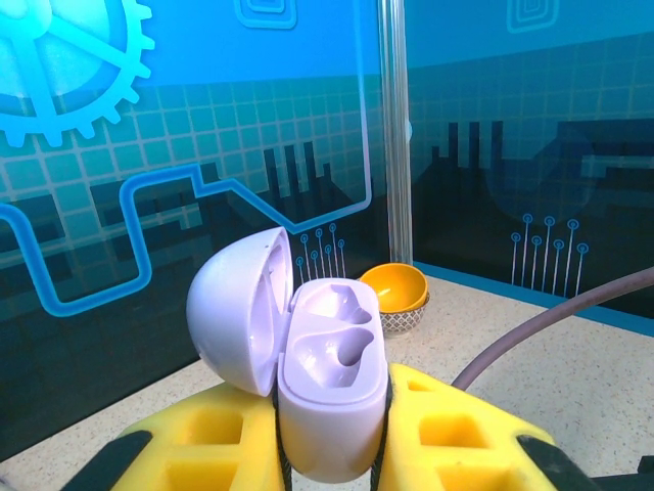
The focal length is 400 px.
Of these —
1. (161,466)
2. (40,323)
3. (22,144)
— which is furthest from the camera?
(40,323)

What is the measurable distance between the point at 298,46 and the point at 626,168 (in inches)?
21.37

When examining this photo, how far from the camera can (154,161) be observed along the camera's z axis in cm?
53.5

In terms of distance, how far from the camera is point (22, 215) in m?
0.446

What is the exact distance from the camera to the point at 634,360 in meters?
0.515

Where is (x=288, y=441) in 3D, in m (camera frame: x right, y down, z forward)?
(-0.007, 0.035, 0.070)

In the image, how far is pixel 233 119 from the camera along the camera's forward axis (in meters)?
0.604

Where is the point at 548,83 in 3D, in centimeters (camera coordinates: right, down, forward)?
(34.9, -25.5, 62.1)

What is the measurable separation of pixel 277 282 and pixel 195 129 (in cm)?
53.7

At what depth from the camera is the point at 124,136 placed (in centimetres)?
50.4

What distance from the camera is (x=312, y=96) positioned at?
2.292ft

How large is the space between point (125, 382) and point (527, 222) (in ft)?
2.303

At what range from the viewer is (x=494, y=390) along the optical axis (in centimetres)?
49.4

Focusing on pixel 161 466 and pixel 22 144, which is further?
pixel 22 144

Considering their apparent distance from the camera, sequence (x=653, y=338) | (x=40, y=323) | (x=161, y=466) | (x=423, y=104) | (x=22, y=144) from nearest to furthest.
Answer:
(x=161, y=466) < (x=22, y=144) < (x=40, y=323) < (x=653, y=338) < (x=423, y=104)

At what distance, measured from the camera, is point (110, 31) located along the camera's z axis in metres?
0.475

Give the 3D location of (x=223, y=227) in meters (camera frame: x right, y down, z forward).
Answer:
(-0.162, -0.027, 0.623)

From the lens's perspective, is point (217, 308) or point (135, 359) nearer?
point (217, 308)

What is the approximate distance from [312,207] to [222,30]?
320mm

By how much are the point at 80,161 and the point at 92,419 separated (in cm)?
33.3

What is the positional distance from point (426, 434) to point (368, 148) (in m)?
0.790

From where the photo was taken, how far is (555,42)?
599 millimetres

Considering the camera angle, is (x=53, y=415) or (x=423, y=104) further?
(x=423, y=104)
